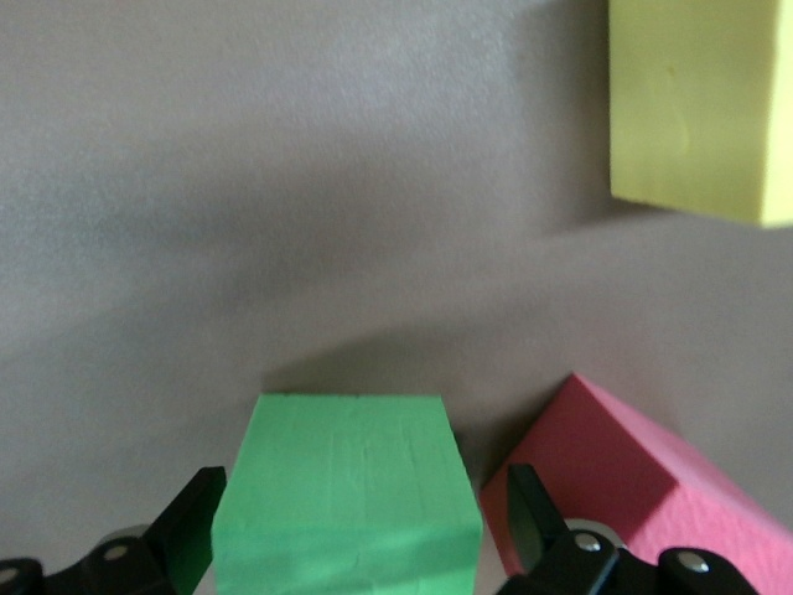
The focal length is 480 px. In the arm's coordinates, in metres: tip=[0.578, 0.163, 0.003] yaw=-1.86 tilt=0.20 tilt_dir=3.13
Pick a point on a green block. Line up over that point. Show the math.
Green block: at (348, 501)
Spot straight below the gripper: (367, 463)
Error right in the picture ≈ -0.004 m
Error up in the picture ≈ 0.026 m, ignoring height (the point only appears below the landing spot because of the viewpoint)
Picture right, in the arm's axes = (cos(yaw), sin(yaw)) = (cos(-1.86), sin(-1.86)) = (-0.285, -0.958)
Picture up, in the arm's axes = (-sin(yaw), cos(yaw)) = (0.958, -0.285)
Move = error right · picture right + error up · picture up = -0.004 · (-0.285, -0.958) + 0.026 · (0.958, -0.285) = (0.026, -0.004) m
Goal = tip + move = (0.578, 0.163) + (0.026, -0.004) = (0.604, 0.159) m
Length of the move = √(0.026² + (-0.004)²) = 0.026 m
Lined up to begin with (within 0.02 m)? 0.026 ≥ 0.02, so no
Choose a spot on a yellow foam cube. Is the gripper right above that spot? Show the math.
Yellow foam cube: at (700, 67)
Spot straight below the gripper: (367, 463)
Error right in the picture ≈ 0.075 m
Error up in the picture ≈ 0.123 m
Picture right, in the arm's axes = (cos(yaw), sin(yaw)) = (cos(-1.86), sin(-1.86)) = (-0.285, -0.958)
Picture up, in the arm's axes = (-sin(yaw), cos(yaw)) = (0.958, -0.285)
Move = error right · picture right + error up · picture up = 0.075 · (-0.285, -0.958) + 0.123 · (0.958, -0.285) = (0.096, -0.107) m
Goal = tip + move = (0.578, 0.163) + (0.096, -0.107) = (0.674, 0.056) m
Length of the move = √(0.096² + (-0.107)²) = 0.144 m
Lined up (within 0.02 m)? 0.144 ≥ 0.02, so no
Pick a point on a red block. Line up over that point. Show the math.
Red block: at (615, 470)
Spot straight below the gripper: (367, 463)
Error right in the picture ≈ 0.069 m
Error up in the picture ≈ 0.021 m
Picture right, in the arm's axes = (cos(yaw), sin(yaw)) = (cos(-1.86), sin(-1.86)) = (-0.285, -0.958)
Picture up, in the arm's axes = (-sin(yaw), cos(yaw)) = (0.958, -0.285)
Move = error right · picture right + error up · picture up = 0.069 · (-0.285, -0.958) + 0.021 · (0.958, -0.285) = (0.000, -0.072) m
Goal = tip + move = (0.578, 0.163) + (0.000, -0.072) = (0.578, 0.091) m
Length of the move = √(0.000² + (-0.072)²) = 0.072 m
Lined up to begin with (within 0.02 m)? 0.072 ≥ 0.02, so no
